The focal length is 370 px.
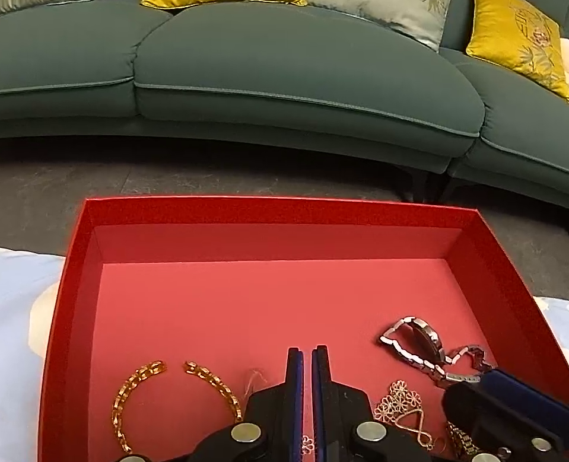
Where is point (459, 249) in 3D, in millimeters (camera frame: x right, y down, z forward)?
(122, 11, 237)

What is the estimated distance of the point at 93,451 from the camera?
4.92 inches

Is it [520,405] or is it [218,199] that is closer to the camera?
[520,405]

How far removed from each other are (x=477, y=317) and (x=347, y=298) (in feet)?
0.30

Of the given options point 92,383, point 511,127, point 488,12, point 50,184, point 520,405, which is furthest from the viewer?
point 488,12

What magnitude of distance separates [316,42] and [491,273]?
604 mm

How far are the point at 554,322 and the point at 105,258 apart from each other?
321mm

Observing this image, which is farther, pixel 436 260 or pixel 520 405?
pixel 436 260

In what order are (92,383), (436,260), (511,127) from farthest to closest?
1. (511,127)
2. (436,260)
3. (92,383)

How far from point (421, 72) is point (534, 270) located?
64.5 cm

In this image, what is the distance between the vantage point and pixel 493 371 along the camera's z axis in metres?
0.13

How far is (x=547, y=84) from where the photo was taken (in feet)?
2.88

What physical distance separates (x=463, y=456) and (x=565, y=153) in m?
0.88

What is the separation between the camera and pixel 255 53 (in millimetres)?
610

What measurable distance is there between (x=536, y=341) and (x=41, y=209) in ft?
3.09

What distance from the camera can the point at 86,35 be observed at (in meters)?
0.58

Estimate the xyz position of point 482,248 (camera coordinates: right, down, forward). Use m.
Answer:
(0.129, 0.009, 0.216)

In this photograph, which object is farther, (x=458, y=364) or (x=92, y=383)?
(x=458, y=364)

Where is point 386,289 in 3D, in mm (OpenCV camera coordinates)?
(64, 36, 224)

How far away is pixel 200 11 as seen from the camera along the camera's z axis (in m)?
0.71

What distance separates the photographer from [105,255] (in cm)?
19.3

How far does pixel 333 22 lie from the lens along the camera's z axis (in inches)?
30.11

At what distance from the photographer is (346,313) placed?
0.21 meters
